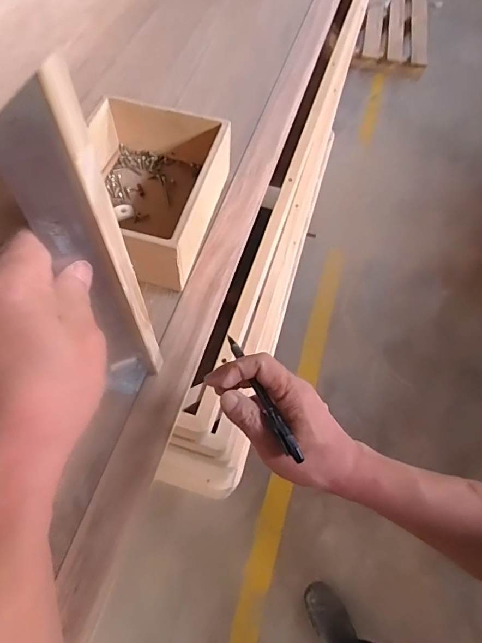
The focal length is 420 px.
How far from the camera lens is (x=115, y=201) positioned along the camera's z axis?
1.840ft

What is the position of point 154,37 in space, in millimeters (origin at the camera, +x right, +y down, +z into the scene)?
(-152, -499, 735)

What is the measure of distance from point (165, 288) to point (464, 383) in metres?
1.52

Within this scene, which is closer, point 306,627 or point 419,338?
point 306,627

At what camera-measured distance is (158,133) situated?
56.1cm

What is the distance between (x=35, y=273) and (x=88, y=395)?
0.217ft

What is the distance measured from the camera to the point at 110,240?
0.26 meters

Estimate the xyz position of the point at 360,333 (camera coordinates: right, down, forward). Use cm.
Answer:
(46.7, 4.6, 163.4)

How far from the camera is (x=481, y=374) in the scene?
1.64 meters

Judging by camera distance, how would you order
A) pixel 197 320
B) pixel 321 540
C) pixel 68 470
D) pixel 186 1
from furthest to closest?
1. pixel 321 540
2. pixel 186 1
3. pixel 197 320
4. pixel 68 470

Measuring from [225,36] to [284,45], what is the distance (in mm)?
110

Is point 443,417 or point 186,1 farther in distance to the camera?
point 443,417

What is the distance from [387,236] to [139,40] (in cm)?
161.5

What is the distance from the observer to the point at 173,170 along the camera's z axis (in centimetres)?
59.1

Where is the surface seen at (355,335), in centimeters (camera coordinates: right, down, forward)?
(44.7, 5.4, 163.6)

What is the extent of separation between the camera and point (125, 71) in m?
0.68

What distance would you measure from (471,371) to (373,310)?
1.481 feet

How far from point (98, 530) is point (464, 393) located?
1621 mm

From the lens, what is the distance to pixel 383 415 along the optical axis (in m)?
1.59

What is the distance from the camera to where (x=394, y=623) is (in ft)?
4.37

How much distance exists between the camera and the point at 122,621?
1.13 meters

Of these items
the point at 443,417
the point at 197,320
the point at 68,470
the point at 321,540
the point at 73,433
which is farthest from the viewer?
the point at 443,417

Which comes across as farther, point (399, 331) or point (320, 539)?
point (399, 331)
